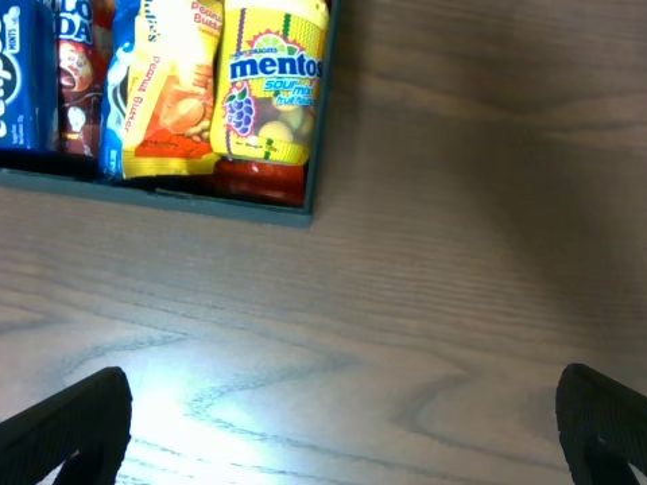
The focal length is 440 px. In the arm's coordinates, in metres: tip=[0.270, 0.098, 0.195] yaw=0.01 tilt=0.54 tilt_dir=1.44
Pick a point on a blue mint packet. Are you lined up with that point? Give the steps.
Blue mint packet: pixel (10, 42)
Going straight down, the gripper lands at: (312, 323)
Error right in the image ~ -0.158 m
Error up in the image ~ 0.148 m
Image right, in the arm's axes = (cos(yaw), sin(yaw)) = (cos(0.01), sin(0.01)) = (1.000, 0.010)
Image up, in the arm's axes = (-sin(yaw), cos(yaw)) = (-0.010, 1.000)
Move = error right * image right + error up * image up = -0.158 * (1.000, 0.010) + 0.148 * (-0.010, 1.000) = (-0.159, 0.146) m
Goal = tip + move = (0.270, 0.098) + (-0.159, 0.146) = (0.111, 0.244) m
Distance to move = sqrt((-0.159)**2 + 0.146**2) = 0.216 m
Lined up (within 0.02 m)? 0.216 >= 0.02, so no
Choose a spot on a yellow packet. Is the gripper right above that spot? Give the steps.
Yellow packet: pixel (274, 42)
Going straight down, the gripper lands at: (312, 323)
Error right in the image ~ -0.023 m
Error up in the image ~ 0.144 m
Image right, in the arm's axes = (cos(yaw), sin(yaw)) = (cos(0.01), sin(0.01)) = (1.000, 0.010)
Image up, in the arm's axes = (-sin(yaw), cos(yaw)) = (-0.010, 1.000)
Move = error right * image right + error up * image up = -0.023 * (1.000, 0.010) + 0.144 * (-0.010, 1.000) = (-0.024, 0.144) m
Goal = tip + move = (0.270, 0.098) + (-0.024, 0.144) = (0.246, 0.242) m
Distance to move = sqrt((-0.024)**2 + 0.144**2) = 0.146 m
Lined up (within 0.02 m)? 0.146 >= 0.02, so no
